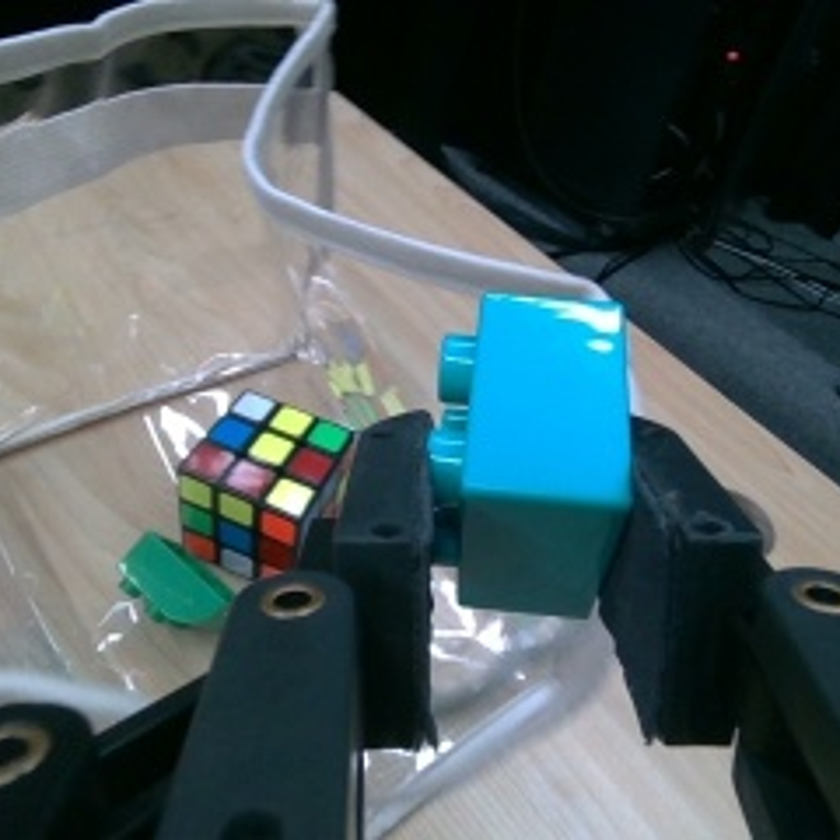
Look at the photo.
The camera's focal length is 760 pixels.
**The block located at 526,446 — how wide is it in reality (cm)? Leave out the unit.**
2.4

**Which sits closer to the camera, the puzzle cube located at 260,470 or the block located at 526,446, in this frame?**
block

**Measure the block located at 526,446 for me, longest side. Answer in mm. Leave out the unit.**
47

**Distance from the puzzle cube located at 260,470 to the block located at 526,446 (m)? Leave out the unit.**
0.233

